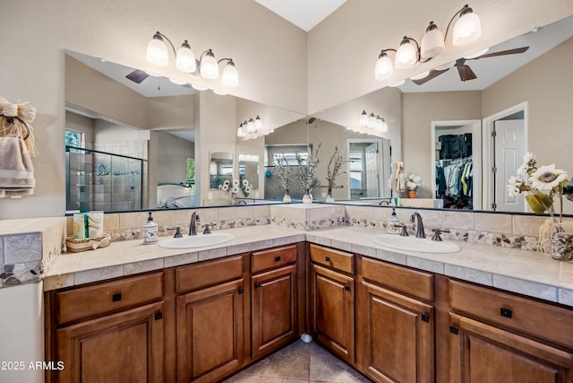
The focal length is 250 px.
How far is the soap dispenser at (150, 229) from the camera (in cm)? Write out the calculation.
Endpoints: (150, 211), (150, 243)
Actual size ≈ 20.9 cm
Size in pixels = 243 - 211 = 32 px
Depth = focal length × actual size / size in pixels = 250 × 20.9 / 32 = 163.3 cm
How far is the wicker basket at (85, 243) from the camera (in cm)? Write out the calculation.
Endpoints: (65, 245), (110, 241)
Actual size ≈ 25.8 cm
Size in pixels = √((110 - 65)² + (245 - 241)²) = 45 px
Depth = focal length × actual size / size in pixels = 250 × 25.8 / 45 = 143.3 cm
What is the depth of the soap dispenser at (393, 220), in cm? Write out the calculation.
Endpoints: (394, 208), (393, 233)
Actual size ≈ 19.1 cm
Size in pixels = √((394 - 393)² + (233 - 208)²) = 25 px
Depth = focal length × actual size / size in pixels = 250 × 19.1 / 25 = 191.0 cm
